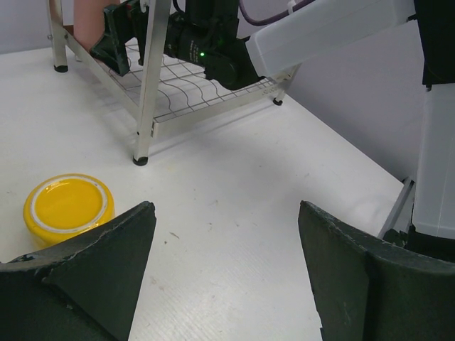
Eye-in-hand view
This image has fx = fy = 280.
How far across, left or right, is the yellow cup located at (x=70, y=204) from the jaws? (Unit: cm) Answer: The left/right displacement of the yellow cup located at (x=70, y=204) relative to the tool tip is 16.3 centimetres to the left.
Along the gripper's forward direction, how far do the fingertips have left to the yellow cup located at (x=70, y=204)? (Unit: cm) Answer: Along the gripper's pointing direction, the yellow cup located at (x=70, y=204) lies ahead of the fingertips by 7.3 centimetres.
